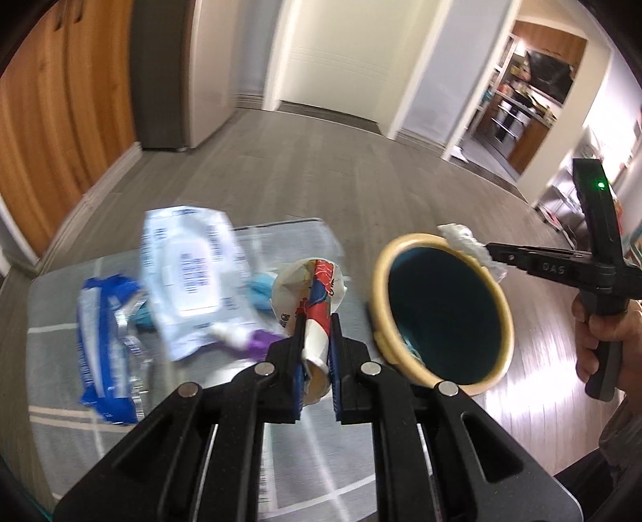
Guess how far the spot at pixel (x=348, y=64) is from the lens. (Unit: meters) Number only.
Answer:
1.159
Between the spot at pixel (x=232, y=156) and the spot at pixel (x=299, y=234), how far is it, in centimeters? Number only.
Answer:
70.0
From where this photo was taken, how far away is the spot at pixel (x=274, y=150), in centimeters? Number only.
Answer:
94.3
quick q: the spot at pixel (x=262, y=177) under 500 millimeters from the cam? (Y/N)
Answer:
N
